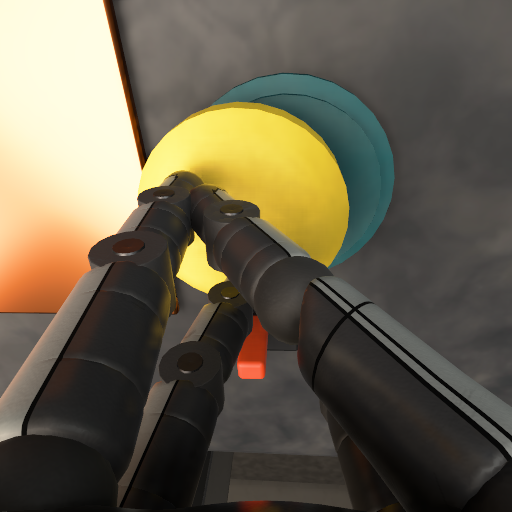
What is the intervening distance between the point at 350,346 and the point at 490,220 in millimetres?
192

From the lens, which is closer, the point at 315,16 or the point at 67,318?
the point at 67,318

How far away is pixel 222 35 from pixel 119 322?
0.507 ft

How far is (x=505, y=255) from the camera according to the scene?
215mm

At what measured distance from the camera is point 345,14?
0.159 meters

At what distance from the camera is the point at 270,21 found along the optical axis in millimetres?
162

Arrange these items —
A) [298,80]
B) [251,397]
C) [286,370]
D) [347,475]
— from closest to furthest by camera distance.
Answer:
[347,475] → [298,80] → [286,370] → [251,397]

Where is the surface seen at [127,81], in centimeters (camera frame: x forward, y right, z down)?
(17.5, -6.2, -8.5)

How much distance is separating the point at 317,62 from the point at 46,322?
0.259 metres

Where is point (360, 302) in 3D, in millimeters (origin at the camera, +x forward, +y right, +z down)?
(64, 19, 8)

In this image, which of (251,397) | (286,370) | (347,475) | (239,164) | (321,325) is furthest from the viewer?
(251,397)

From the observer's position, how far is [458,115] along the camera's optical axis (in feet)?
0.580

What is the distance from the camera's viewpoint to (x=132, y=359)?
0.058m

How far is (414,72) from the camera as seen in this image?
0.552 ft

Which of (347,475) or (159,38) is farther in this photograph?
(159,38)

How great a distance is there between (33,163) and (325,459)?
1.918 metres

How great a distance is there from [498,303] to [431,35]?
16.9 cm

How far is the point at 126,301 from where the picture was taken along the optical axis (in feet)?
0.216

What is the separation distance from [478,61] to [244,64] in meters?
0.107

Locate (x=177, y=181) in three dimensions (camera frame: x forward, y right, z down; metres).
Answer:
(0.122, -0.027, -0.025)

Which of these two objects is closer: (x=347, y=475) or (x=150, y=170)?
(x=347, y=475)

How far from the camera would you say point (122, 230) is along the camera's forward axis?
3.65 inches

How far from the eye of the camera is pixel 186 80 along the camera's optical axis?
0.178 meters
